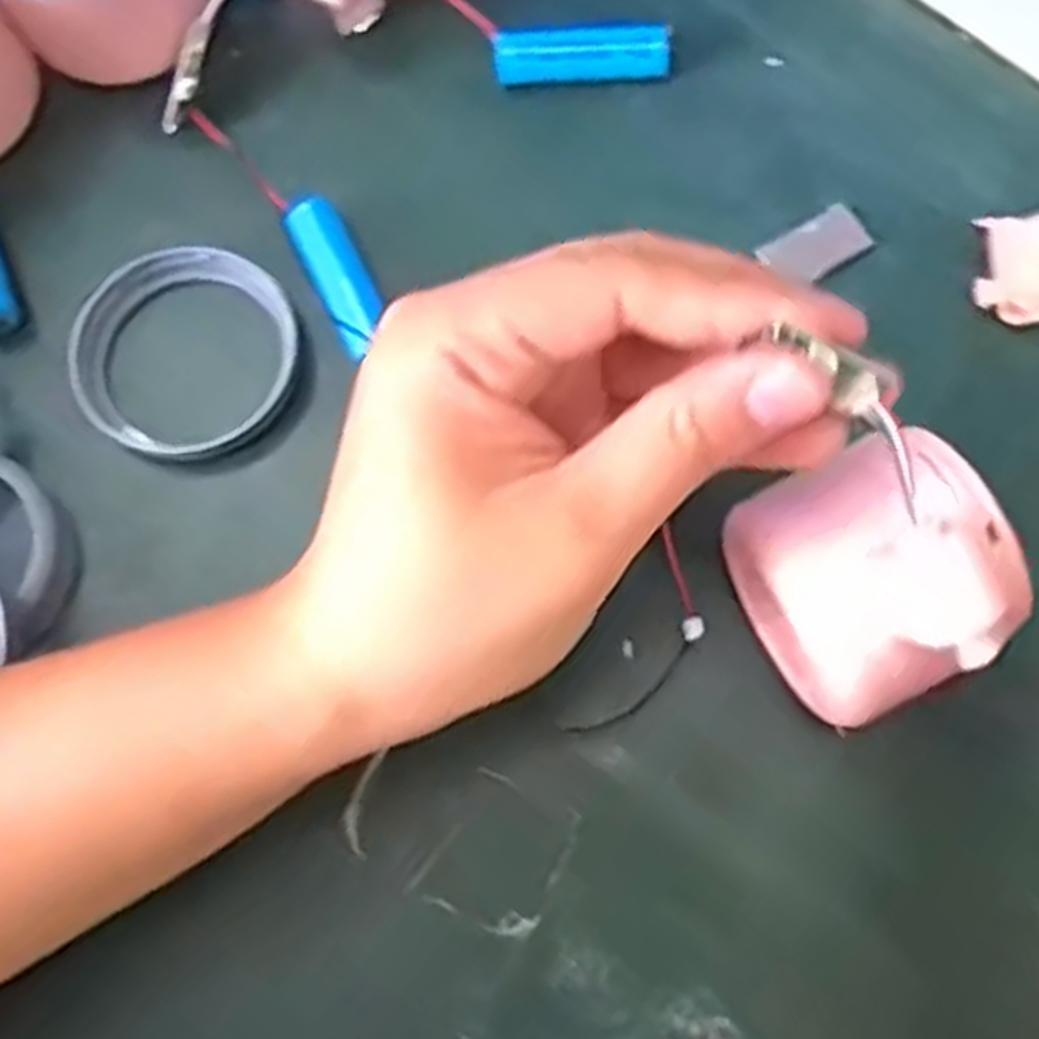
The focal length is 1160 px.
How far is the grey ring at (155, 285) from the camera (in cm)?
31.3
